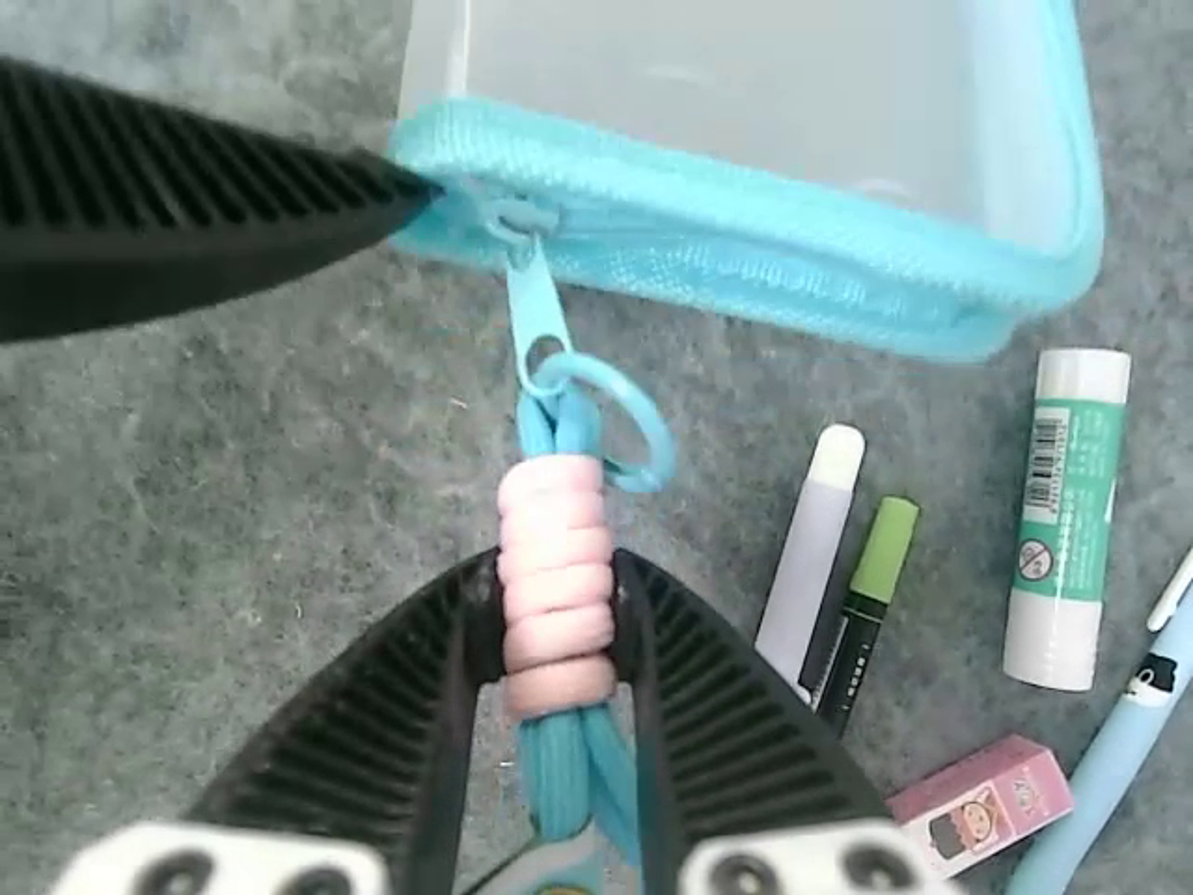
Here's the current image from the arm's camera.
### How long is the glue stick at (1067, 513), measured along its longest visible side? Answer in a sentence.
The real-world length of the glue stick at (1067, 513) comes to approximately 0.081 m.

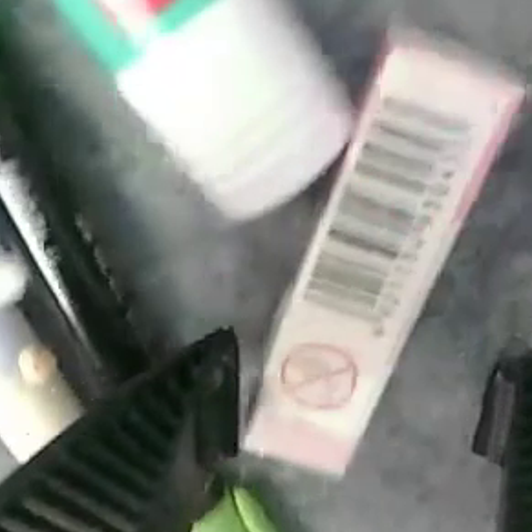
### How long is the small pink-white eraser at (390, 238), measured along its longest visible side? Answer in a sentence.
The real-world length of the small pink-white eraser at (390, 238) comes to approximately 0.061 m.

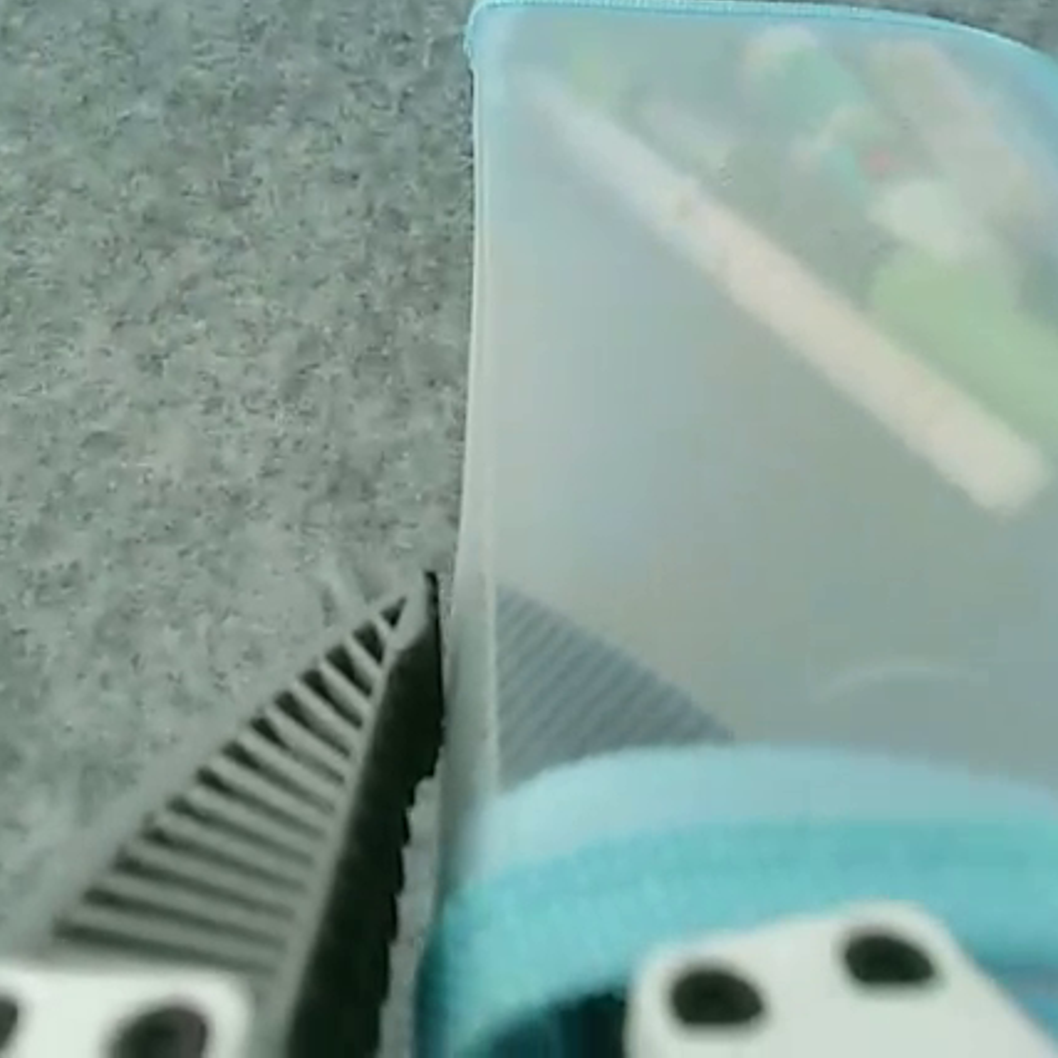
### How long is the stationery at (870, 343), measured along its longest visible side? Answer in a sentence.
The real-world length of the stationery at (870, 343) comes to approximately 0.109 m.

